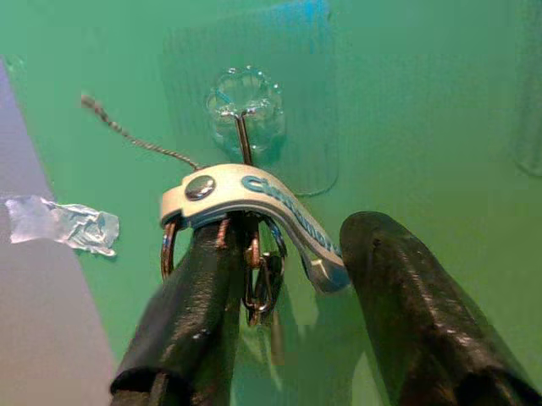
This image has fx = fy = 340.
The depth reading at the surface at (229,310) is 6.7 centimeters.
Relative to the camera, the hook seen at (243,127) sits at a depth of 10.6 centimeters.
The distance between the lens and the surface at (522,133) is 9.1 centimeters.
